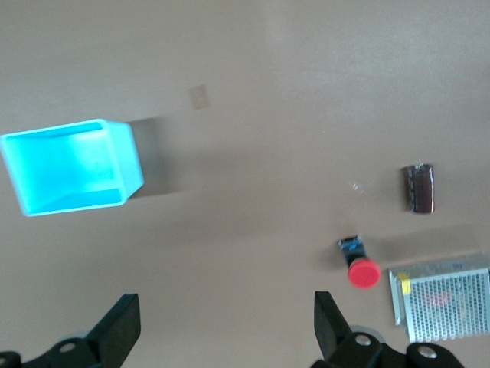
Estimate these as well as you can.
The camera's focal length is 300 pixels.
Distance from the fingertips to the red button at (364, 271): 25 cm.
